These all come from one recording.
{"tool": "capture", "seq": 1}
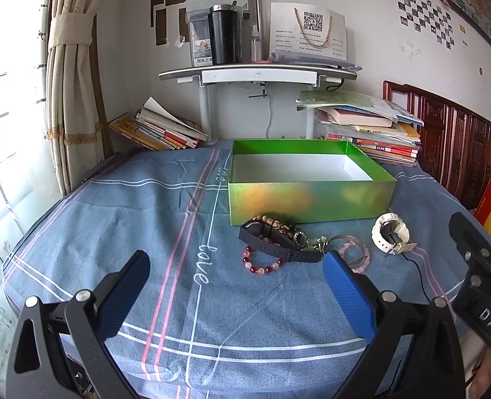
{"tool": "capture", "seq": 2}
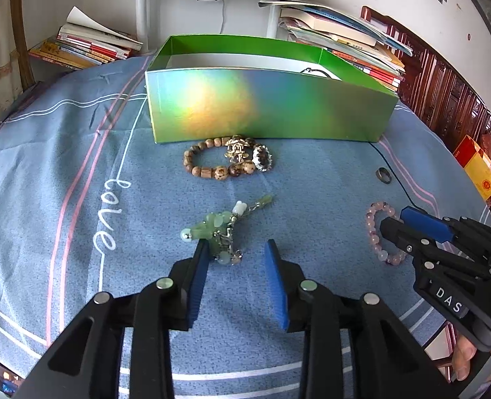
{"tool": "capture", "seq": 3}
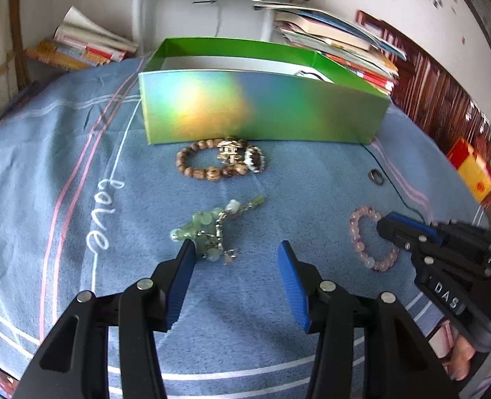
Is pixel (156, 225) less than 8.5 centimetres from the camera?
nope

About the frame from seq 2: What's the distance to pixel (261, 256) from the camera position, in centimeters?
13.2 centimetres

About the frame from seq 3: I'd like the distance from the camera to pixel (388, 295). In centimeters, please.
6.7 centimetres

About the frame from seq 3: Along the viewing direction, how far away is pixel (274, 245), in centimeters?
14.0 centimetres

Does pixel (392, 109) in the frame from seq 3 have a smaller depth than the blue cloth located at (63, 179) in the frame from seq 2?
nope

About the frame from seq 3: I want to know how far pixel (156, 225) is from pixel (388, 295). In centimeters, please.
14.0 centimetres

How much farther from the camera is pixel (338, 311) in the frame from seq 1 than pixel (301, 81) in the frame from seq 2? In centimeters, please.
3.4 centimetres

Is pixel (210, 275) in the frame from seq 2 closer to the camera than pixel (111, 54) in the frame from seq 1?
yep

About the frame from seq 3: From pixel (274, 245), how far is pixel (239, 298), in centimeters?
4.4 centimetres

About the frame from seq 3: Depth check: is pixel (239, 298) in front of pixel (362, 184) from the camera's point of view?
yep

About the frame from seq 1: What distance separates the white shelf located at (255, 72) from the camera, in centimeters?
38.0 centimetres

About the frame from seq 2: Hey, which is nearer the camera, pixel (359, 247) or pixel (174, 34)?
pixel (359, 247)

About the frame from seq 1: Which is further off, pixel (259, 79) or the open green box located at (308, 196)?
pixel (259, 79)

